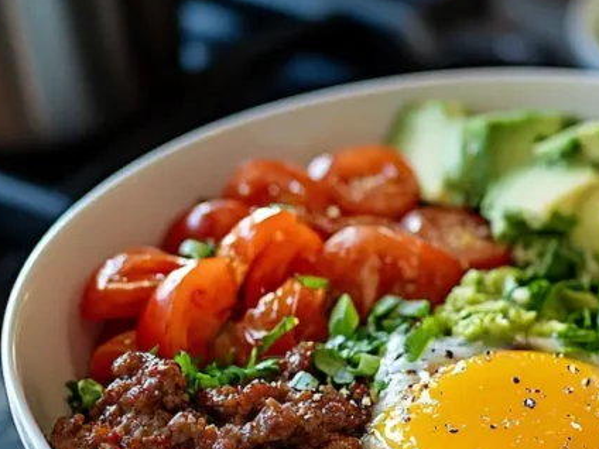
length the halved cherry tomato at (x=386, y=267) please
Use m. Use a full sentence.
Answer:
The span of the halved cherry tomato at (x=386, y=267) along its longest direction is 0.037 m.
